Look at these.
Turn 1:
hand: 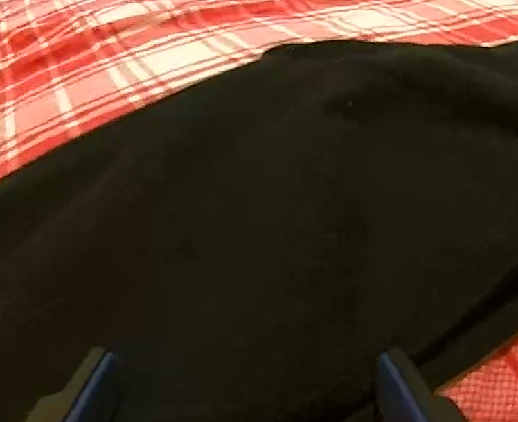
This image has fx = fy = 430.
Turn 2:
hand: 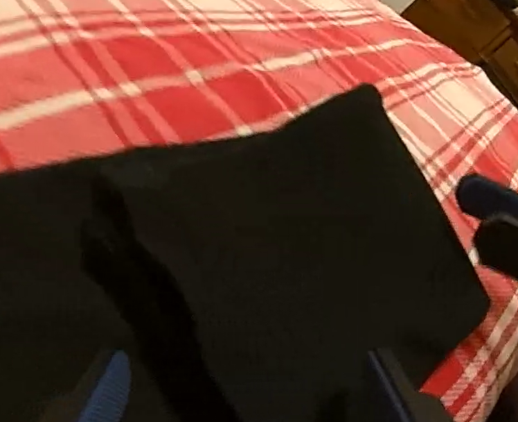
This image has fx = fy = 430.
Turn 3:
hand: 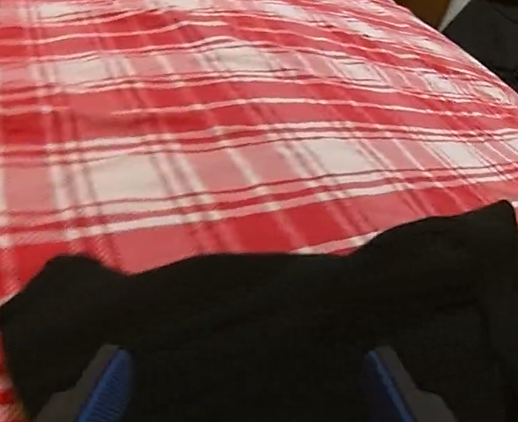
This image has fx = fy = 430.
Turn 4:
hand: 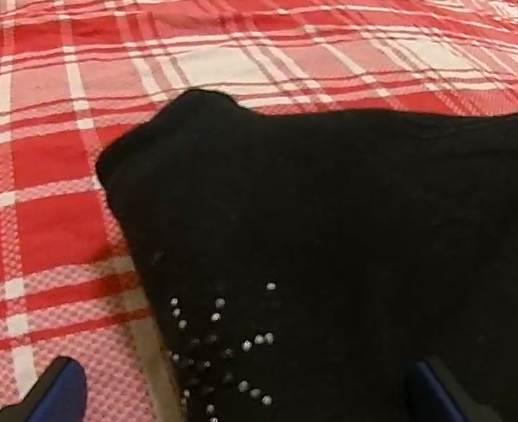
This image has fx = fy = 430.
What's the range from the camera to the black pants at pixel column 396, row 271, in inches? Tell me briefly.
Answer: 4.6 in from the camera.
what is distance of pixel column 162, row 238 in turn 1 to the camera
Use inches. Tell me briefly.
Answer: Close to 5.5 in.
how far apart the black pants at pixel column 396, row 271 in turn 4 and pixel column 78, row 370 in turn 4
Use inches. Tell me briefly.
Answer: 3.6 in
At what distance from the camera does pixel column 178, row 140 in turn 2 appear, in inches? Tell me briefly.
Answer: It's roughly 7.1 in from the lens.
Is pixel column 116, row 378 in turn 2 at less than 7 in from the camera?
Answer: yes
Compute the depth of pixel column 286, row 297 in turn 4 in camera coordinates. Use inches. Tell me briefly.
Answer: Its depth is about 4.0 in.
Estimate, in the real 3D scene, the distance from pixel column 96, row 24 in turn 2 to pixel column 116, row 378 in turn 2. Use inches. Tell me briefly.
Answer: They're about 7.1 in apart.
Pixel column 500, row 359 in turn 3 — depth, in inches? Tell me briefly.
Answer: Maybe 7.6 in.
